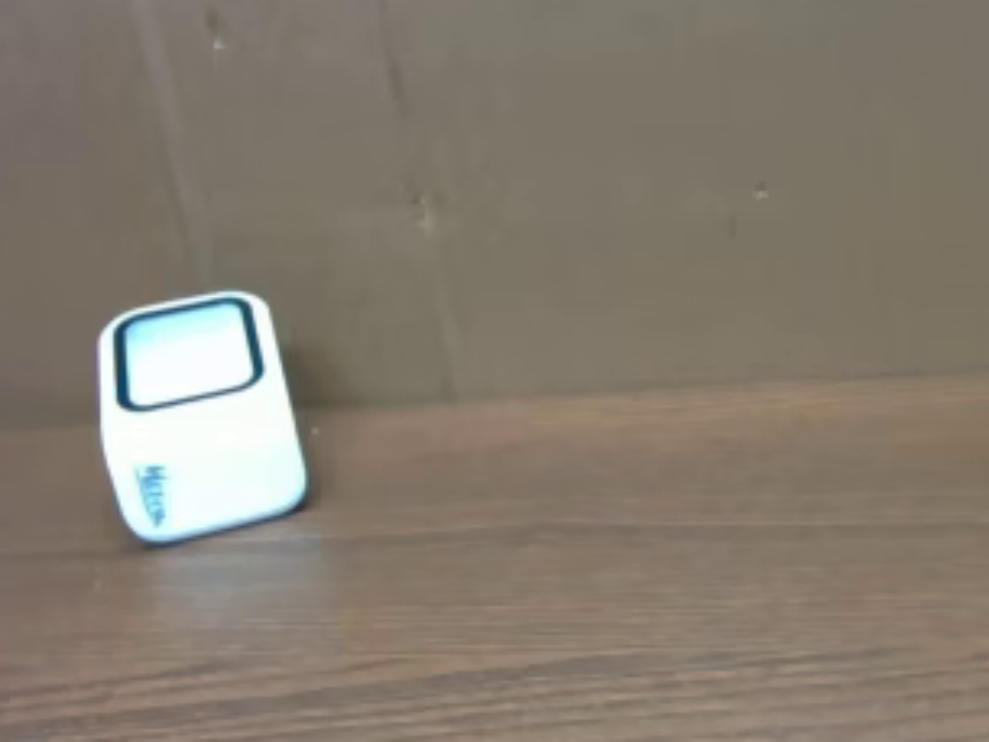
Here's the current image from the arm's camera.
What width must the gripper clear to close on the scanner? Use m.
approx. 0.089 meters
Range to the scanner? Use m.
approx. 0.514 meters
